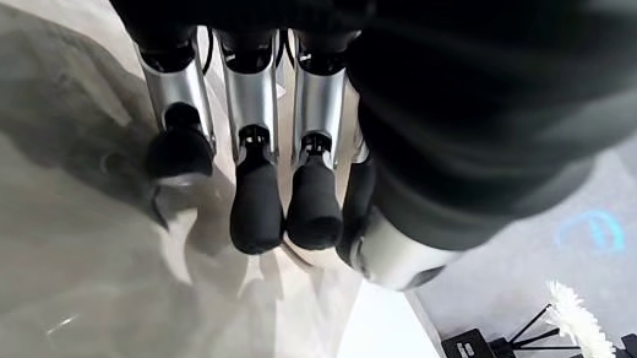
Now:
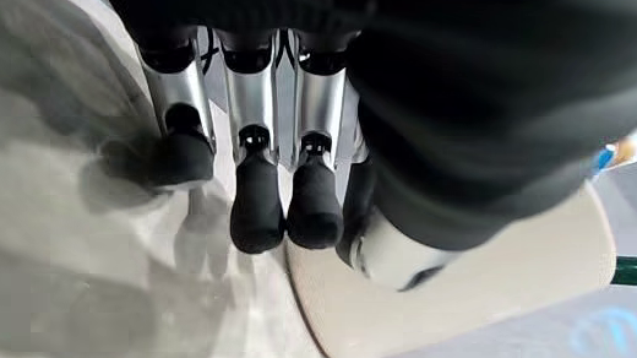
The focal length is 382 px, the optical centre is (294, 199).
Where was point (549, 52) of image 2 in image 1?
on the gripper
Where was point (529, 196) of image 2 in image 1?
on the gripper
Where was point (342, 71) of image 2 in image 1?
on the gripper
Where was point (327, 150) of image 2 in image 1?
on the gripper
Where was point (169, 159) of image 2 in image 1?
on the gripper
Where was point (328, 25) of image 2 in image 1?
on the gripper
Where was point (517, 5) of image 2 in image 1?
on the gripper
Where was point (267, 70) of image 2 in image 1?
on the gripper
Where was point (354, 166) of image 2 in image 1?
on the gripper
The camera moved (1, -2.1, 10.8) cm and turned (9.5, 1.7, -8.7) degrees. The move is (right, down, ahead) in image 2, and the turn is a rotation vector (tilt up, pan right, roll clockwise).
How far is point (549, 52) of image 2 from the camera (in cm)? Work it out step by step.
In image 1: it moves with the camera, so can't triangulate
Depth ≈ 4.5 cm
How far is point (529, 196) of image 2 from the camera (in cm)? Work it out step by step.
In image 1: it moves with the camera, so can't triangulate
Depth ≈ 6.5 cm
